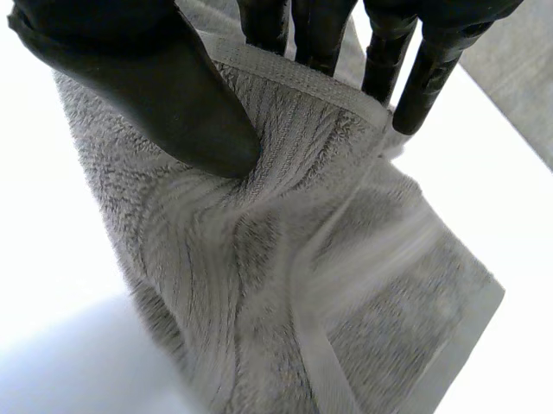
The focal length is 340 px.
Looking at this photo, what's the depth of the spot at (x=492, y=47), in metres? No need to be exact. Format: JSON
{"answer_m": 0.60}
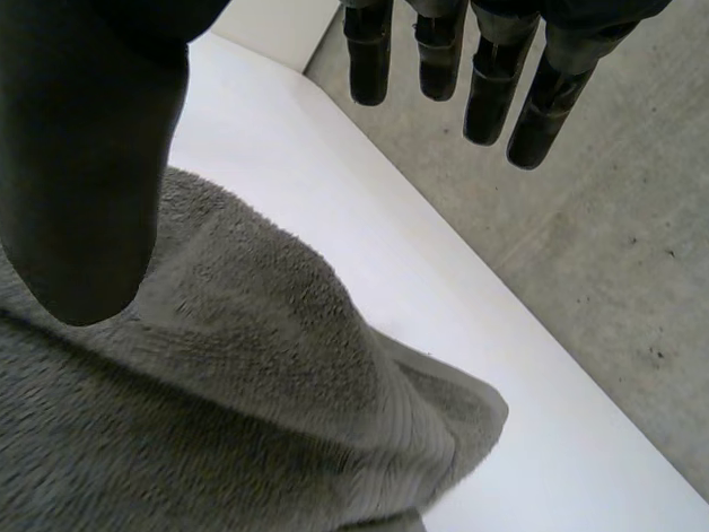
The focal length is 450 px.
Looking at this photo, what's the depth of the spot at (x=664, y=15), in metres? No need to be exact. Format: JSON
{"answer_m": 0.52}
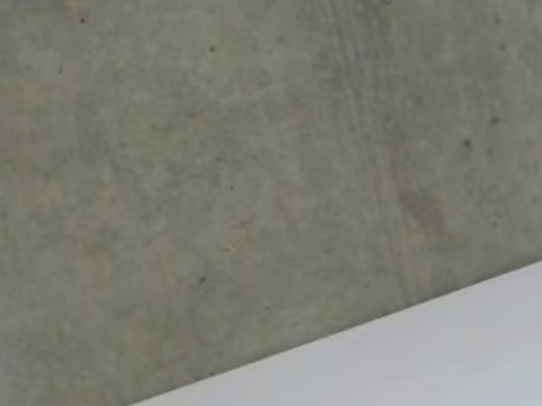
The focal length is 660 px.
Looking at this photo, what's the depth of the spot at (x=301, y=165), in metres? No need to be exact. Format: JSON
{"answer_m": 0.68}
